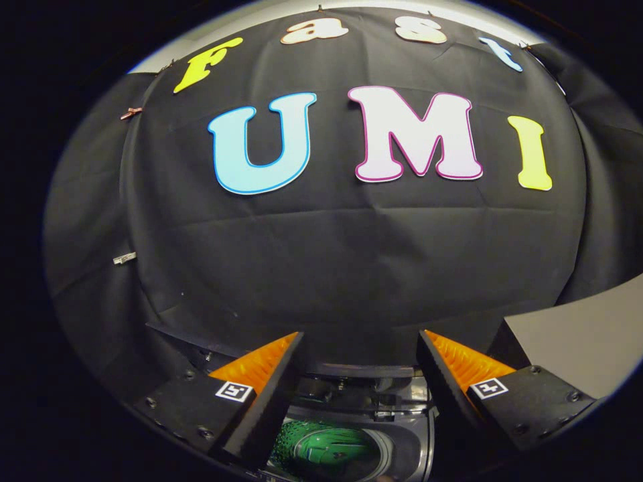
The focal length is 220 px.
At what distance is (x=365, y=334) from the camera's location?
0.615 metres

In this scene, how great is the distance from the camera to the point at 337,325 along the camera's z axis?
2.030 feet

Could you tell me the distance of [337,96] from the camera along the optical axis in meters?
0.451

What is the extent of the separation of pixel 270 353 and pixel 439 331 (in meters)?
0.664

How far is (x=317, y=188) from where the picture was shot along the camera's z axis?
0.524 meters

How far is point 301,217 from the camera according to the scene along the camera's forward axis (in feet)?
1.798

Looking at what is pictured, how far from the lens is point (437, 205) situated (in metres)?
0.492

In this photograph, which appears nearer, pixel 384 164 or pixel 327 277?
pixel 384 164

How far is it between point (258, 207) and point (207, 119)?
38.7cm

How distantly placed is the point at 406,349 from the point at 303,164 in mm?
724

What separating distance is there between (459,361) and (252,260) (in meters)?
0.577

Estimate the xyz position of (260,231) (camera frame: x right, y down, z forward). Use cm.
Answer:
(-16.5, -3.0, 57.1)

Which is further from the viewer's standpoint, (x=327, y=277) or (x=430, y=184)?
(x=327, y=277)

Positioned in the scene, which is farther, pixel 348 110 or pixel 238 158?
pixel 238 158

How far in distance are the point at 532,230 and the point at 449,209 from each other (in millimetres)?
327

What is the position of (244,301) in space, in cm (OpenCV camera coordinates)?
(-24.8, 21.1, 63.8)

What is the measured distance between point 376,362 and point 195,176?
2.996 ft

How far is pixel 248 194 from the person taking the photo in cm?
54.9

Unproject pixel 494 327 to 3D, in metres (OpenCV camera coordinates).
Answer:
(0.605, 0.361, 0.544)

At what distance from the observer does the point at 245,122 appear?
49.8 cm

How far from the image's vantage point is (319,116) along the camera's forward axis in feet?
1.554
